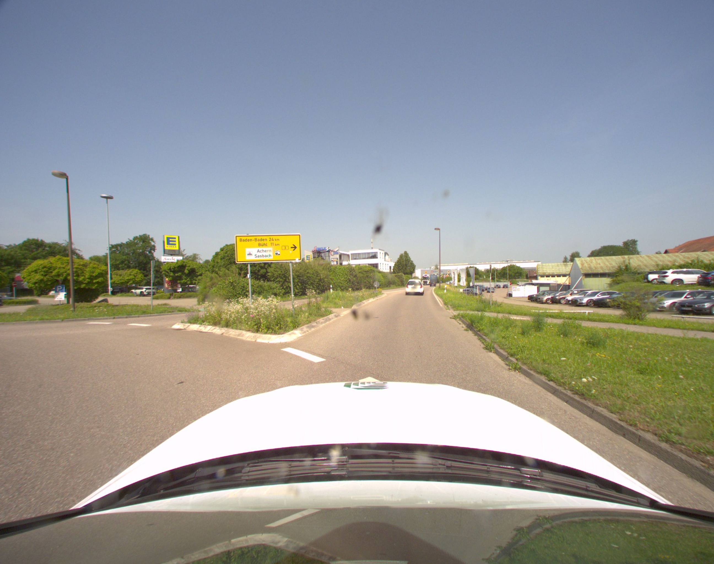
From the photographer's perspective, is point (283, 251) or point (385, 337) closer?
point (385, 337)

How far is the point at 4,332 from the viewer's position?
33.9ft

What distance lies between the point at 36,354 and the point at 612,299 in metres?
19.6

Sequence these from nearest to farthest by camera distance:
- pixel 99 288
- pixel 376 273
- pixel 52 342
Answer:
pixel 52 342, pixel 99 288, pixel 376 273

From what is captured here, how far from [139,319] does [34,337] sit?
4.44 m

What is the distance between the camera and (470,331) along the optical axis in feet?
25.4

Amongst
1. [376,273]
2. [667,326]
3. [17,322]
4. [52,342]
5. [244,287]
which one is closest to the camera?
[52,342]

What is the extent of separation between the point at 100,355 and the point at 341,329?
230 inches

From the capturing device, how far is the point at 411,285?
85.0 ft

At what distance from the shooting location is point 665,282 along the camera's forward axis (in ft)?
88.2

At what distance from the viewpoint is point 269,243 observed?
1087 cm

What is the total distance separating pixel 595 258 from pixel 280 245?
64.0 metres

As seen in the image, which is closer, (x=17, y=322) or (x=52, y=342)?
(x=52, y=342)

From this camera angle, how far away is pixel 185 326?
33.7 ft

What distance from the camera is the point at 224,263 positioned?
2367 cm

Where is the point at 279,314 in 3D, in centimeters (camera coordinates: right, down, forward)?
(-265, 108, 855)

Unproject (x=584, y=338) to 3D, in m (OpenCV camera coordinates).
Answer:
(5.03, 1.30, 6.04)

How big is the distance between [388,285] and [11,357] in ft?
161

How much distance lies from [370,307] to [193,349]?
9.33 metres

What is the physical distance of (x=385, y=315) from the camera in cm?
1155

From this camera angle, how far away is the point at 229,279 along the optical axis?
2096cm

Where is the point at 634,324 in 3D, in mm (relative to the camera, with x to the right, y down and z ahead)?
(10302, 1638, 10095)

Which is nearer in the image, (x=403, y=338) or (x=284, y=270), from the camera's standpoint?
(x=403, y=338)
